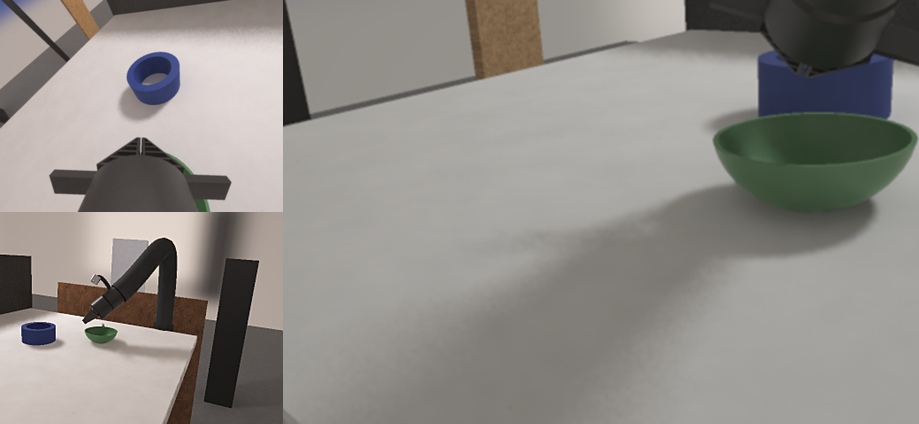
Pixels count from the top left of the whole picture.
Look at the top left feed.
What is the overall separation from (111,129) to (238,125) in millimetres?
221

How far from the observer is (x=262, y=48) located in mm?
218

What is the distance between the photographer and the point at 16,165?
0.865 ft

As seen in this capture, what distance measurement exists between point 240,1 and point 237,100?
0.333 metres

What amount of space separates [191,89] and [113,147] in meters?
0.189

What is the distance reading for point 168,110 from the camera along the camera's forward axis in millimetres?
213

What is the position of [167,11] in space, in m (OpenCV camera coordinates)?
(0.097, -0.363, 0.420)

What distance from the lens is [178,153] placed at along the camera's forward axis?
0.172 m

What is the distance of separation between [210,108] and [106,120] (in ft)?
0.680

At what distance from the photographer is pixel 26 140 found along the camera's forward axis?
11.68 inches

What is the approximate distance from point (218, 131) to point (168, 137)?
0.076 m

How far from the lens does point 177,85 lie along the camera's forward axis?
21.3 cm

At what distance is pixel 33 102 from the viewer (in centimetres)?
38.6

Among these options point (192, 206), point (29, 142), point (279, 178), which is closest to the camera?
point (192, 206)

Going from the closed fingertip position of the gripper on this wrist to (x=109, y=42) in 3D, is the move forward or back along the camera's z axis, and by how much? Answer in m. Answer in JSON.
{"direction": "forward", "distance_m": 0.308}

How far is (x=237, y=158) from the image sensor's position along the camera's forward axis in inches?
5.84

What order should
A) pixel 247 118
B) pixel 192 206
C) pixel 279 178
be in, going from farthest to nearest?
pixel 247 118 → pixel 279 178 → pixel 192 206

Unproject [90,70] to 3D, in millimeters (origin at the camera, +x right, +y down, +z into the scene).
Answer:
(-173, -119, 374)

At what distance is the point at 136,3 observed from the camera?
18.54 inches

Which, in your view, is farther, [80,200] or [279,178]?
[80,200]

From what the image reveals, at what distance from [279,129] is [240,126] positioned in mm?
41

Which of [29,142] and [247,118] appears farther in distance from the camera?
[29,142]

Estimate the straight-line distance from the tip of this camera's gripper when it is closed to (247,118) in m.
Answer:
0.168

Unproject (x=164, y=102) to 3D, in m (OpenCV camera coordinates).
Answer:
(0.047, -0.008, 0.223)

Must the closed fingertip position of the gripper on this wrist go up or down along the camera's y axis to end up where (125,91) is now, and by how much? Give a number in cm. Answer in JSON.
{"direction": "up", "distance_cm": 8.0}

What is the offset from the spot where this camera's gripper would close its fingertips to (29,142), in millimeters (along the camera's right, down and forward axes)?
(-291, 53, 159)
